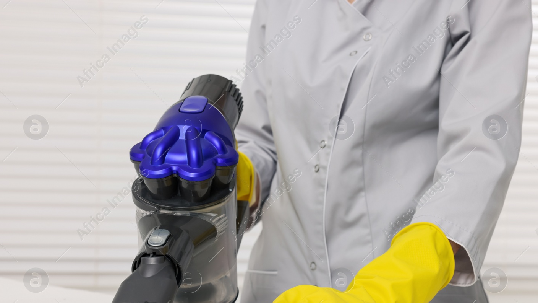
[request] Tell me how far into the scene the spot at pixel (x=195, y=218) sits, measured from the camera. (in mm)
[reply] About 853 mm.
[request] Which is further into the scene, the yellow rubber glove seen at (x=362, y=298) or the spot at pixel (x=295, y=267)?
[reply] Farther: the spot at pixel (x=295, y=267)
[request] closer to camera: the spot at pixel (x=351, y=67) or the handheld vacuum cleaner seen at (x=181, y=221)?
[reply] The handheld vacuum cleaner seen at (x=181, y=221) is closest.
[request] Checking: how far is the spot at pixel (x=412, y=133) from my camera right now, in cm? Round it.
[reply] Maybe 102 cm.
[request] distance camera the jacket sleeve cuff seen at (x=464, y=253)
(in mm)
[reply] It's 898 mm away.
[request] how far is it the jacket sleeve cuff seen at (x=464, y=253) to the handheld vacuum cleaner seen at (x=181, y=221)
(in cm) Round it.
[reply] 37 cm or so.
